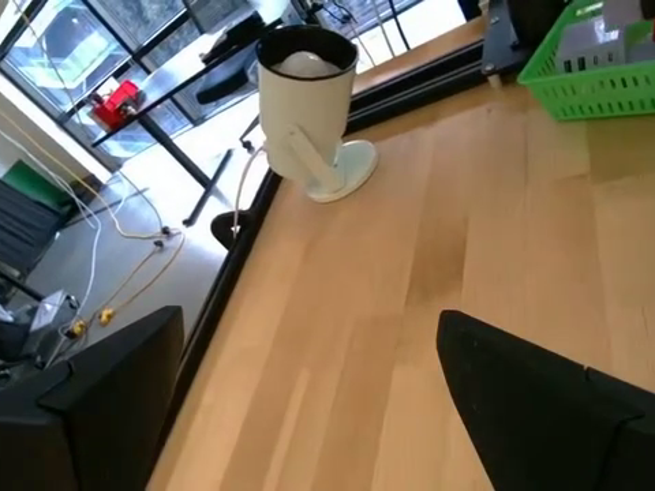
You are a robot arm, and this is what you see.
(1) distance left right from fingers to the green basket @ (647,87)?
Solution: Right: 10.8 in.
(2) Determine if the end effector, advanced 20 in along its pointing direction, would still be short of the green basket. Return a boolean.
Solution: False
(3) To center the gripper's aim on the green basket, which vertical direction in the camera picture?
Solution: Up.
